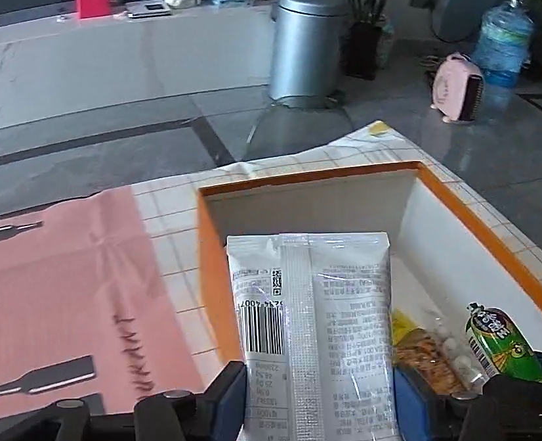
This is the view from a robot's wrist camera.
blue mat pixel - Blue mat not visible
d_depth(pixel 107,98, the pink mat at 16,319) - 1.25 m
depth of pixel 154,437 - 0.08 m
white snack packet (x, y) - 314,339
